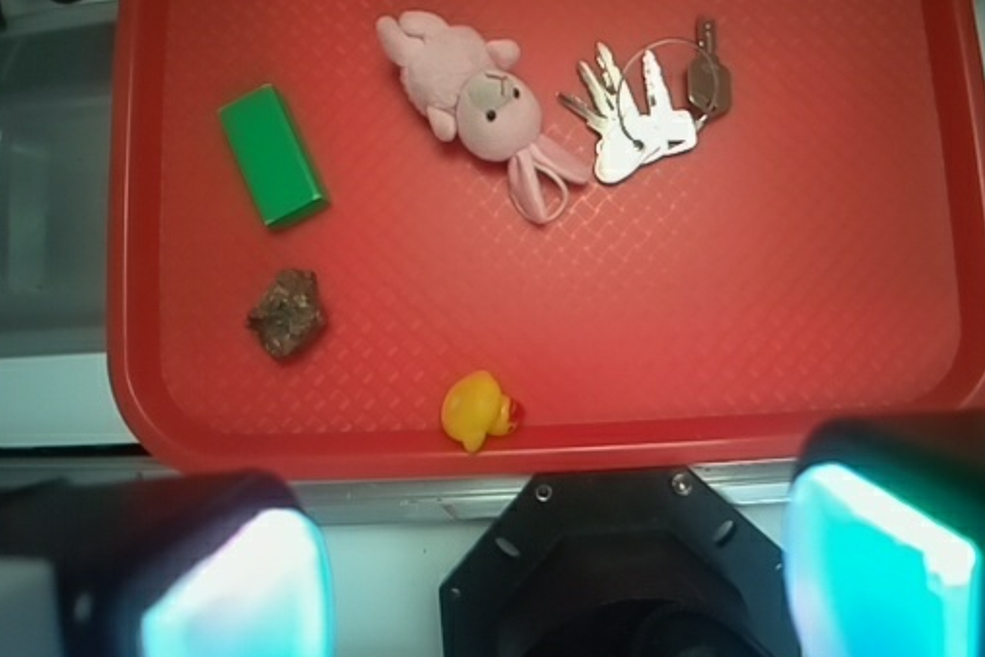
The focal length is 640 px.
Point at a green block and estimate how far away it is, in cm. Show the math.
Position in the image: (259, 127)
Edge pixels: (242, 171), (302, 144)
Apparent size = sqrt((302 - 242)^2 + (171 - 144)^2) = 66 px
Actual size ≈ 3.0 cm
Distance from the camera = focal length * actual size / apparent size = 640 * 3.0 / 66 = 29.1 cm
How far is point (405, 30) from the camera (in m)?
0.270
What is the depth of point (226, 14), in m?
0.301
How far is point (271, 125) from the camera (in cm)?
28.7
